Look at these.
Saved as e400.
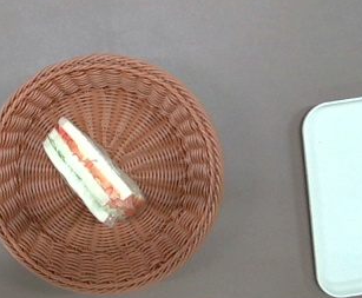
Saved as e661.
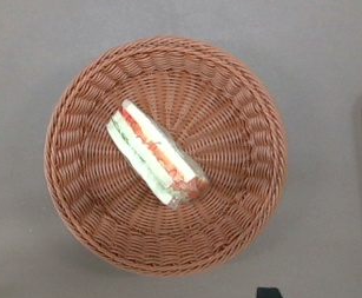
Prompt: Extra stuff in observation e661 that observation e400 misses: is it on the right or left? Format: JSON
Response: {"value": "left"}

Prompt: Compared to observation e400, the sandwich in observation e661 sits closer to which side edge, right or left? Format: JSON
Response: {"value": "right"}

